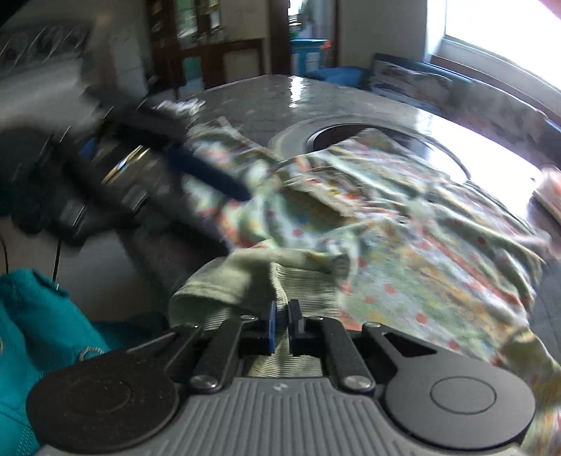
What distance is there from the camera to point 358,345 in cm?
8.2

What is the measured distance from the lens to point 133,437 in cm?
3.2

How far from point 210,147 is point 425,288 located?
32.8 cm

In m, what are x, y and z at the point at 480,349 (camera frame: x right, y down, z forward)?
(0.147, 0.079, 0.138)

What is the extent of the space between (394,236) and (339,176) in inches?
4.05

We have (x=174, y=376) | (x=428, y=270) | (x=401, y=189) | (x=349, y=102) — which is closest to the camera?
(x=174, y=376)

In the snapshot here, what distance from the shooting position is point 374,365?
7.0cm

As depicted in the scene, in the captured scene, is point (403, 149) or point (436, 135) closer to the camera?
point (403, 149)

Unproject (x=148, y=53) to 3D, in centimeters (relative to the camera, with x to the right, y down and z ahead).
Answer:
(-216.9, -312.3, 304.1)

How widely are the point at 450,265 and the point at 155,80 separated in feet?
15.406

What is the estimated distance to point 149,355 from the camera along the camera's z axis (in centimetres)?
6.8

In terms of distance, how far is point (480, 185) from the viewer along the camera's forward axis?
29.6cm

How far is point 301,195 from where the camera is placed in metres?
0.262

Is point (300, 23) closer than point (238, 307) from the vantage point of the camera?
No

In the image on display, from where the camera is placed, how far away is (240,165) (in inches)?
12.33

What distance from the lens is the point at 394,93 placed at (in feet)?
4.690

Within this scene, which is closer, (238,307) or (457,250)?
(238,307)

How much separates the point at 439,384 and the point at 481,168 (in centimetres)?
44.8

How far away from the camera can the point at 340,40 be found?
170.1cm

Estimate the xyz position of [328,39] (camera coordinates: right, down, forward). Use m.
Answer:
(0.728, -3.040, 2.976)

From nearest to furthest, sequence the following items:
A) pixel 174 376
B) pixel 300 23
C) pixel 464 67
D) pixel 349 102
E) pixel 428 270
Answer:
1. pixel 174 376
2. pixel 428 270
3. pixel 349 102
4. pixel 464 67
5. pixel 300 23

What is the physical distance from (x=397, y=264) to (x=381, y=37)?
2.172m

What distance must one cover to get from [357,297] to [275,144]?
27.0 cm
